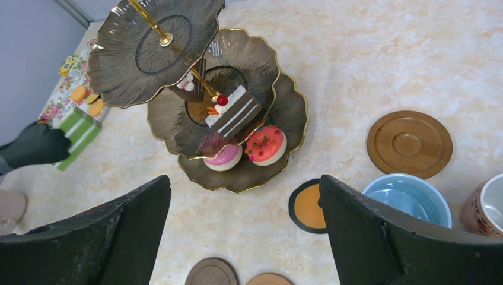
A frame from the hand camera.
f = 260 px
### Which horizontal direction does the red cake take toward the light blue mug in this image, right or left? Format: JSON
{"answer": "right"}

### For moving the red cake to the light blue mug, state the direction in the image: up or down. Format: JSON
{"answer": "down"}

